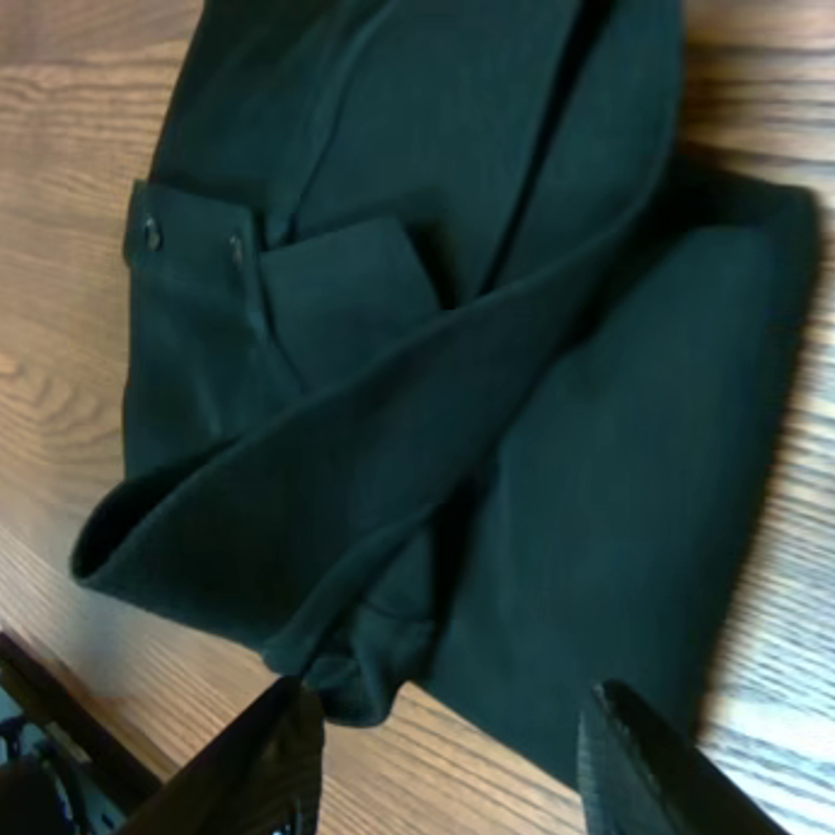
1. Looking down the gripper's axis, how far ahead of the tips is the dark fabric near 344,499? Use centimeters. Roughly is fine. Leave out the unit.
9
2. The dark fabric near 344,499: left or right of the hand?
left
